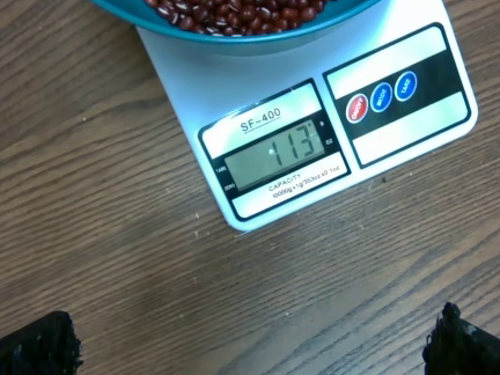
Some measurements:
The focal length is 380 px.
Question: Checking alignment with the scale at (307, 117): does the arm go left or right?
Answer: right

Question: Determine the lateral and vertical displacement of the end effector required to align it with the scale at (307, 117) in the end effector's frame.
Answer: 25 millimeters to the right and 23 millimeters up

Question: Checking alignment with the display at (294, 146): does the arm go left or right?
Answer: right

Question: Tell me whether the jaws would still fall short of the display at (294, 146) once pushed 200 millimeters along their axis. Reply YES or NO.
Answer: NO

